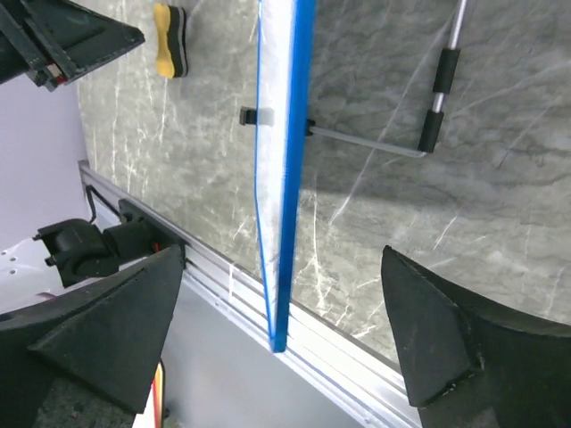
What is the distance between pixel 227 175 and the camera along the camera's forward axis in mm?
398

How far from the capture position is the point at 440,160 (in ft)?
0.76

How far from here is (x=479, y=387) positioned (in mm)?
69

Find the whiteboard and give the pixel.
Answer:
[284, 134]

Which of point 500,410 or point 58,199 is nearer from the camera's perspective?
point 500,410

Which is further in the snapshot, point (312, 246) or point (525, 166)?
point (312, 246)

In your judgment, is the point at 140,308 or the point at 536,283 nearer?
the point at 140,308

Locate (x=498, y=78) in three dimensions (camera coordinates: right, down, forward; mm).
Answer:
(117, -76, 198)

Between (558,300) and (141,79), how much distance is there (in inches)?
19.93

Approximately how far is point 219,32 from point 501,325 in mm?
359

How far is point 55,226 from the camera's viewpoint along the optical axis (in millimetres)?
471

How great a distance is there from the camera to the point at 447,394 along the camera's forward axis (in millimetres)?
84

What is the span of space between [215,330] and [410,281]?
0.46 metres

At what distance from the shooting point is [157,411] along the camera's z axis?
2.302ft

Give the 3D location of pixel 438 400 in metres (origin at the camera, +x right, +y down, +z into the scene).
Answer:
(0.037, 0.048, 0.089)

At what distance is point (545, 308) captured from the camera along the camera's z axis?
0.21 meters

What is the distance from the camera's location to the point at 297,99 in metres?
0.10

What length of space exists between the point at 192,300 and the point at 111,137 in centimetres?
31.0
